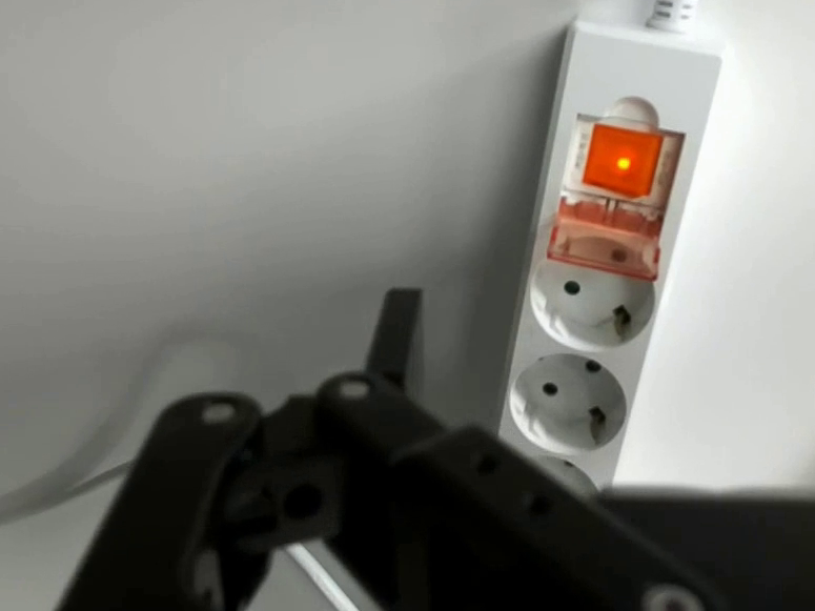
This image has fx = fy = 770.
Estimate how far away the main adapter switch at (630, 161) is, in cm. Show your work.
Actual size: about 2.2 cm
Edge pixels: (586, 153), (657, 167)
Apparent size = sqrt((657 - 586)^2 + (167 - 153)^2) = 72 px
Depth = focal length * actual size / apparent size = 770 * 2.2 / 72 = 23.5 cm
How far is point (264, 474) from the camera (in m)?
0.109
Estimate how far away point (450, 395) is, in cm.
31.8
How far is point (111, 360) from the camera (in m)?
0.343
